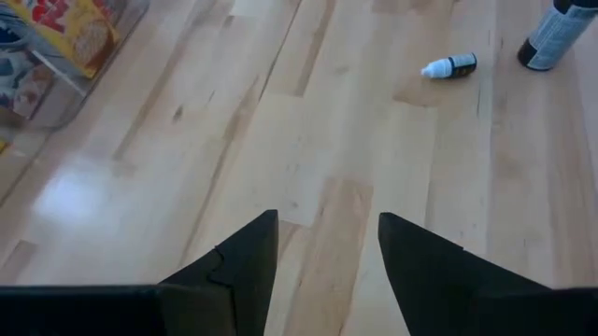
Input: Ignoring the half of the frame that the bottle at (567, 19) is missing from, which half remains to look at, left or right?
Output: right
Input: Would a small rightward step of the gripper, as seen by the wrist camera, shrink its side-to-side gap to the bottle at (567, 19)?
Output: yes
